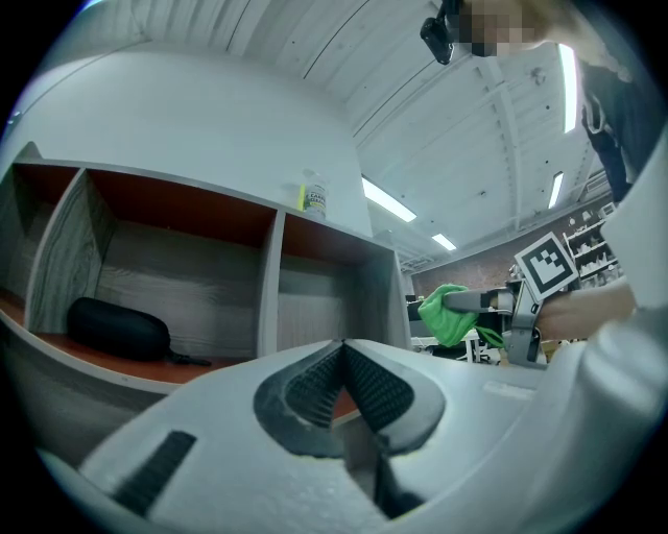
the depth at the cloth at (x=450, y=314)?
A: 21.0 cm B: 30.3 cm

A

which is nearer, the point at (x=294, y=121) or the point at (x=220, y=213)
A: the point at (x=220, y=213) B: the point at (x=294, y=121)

A

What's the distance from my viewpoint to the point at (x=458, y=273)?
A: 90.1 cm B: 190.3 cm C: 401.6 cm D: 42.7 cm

C

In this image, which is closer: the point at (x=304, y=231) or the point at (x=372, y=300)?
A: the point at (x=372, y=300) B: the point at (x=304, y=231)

B

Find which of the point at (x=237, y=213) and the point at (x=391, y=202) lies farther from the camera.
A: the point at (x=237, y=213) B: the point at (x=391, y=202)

B

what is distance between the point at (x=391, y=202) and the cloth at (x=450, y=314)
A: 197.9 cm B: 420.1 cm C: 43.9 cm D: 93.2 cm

A

